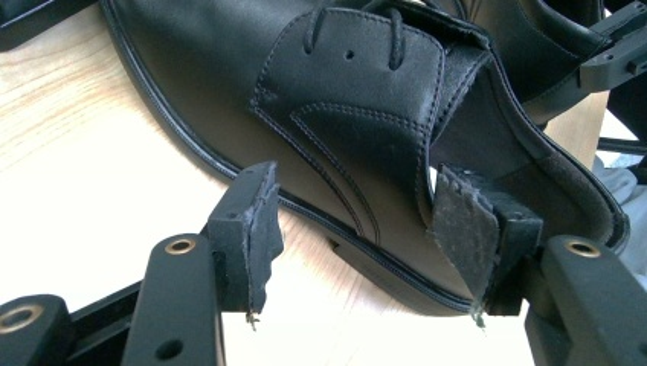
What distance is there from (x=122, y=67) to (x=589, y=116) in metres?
0.398

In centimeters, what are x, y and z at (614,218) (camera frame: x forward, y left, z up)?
(13.1, -11.6, -1.4)

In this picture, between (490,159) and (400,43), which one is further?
(490,159)

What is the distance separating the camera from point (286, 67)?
0.435 feet

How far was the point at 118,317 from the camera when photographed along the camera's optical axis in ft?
0.215

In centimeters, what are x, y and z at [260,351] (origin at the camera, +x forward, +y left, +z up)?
(15.8, 3.0, -8.1)

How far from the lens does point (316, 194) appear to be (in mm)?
152

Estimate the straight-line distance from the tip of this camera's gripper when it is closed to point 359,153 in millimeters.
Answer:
20

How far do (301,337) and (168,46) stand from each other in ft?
0.511

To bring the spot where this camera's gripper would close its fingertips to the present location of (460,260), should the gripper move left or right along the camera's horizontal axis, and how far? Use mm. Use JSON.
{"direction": "right", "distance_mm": 28}

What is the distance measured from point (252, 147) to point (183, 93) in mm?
44

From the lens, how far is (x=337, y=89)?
126 millimetres

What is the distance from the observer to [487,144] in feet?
0.521

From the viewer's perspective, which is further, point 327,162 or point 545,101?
point 545,101

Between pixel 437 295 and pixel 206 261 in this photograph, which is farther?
pixel 437 295

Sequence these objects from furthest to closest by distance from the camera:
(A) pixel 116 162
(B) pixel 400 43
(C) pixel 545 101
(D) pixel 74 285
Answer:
(C) pixel 545 101
(A) pixel 116 162
(D) pixel 74 285
(B) pixel 400 43

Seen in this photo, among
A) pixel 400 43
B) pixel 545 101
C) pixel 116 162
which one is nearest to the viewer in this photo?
pixel 400 43

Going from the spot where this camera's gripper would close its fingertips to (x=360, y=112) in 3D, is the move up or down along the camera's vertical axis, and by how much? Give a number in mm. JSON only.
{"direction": "up", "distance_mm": 28}

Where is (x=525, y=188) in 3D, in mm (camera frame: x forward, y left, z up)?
(158, -97, -2)

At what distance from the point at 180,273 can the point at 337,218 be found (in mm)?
104

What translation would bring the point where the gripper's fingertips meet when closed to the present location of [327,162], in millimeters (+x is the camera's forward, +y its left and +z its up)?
(24, 8, 10)

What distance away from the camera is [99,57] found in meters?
0.179

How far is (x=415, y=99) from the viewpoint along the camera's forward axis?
11.6 centimetres

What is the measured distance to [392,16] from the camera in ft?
0.399

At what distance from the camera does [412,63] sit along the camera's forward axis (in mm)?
118
